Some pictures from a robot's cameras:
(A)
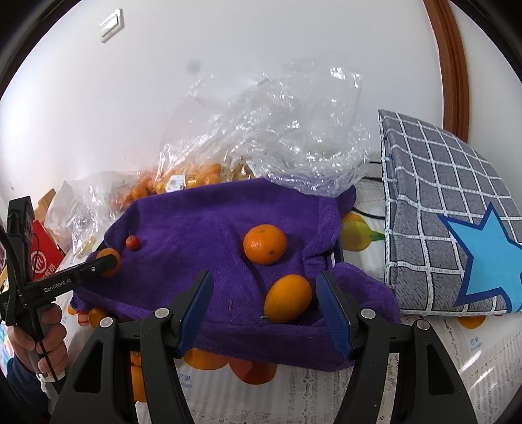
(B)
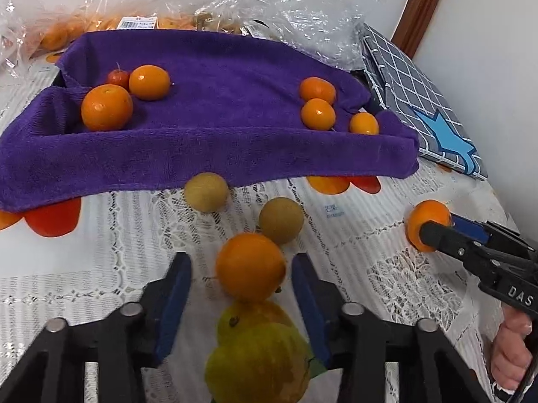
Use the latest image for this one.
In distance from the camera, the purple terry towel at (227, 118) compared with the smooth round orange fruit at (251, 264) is farther.
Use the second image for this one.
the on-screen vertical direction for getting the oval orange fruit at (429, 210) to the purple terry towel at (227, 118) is up
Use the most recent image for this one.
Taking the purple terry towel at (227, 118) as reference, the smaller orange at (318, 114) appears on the right side in the photo.
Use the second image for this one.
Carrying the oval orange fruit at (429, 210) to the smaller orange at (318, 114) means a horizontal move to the left in the frame.
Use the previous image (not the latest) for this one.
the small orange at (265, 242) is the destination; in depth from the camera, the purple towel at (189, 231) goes closer
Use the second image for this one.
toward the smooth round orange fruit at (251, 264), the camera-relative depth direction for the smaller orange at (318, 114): closer
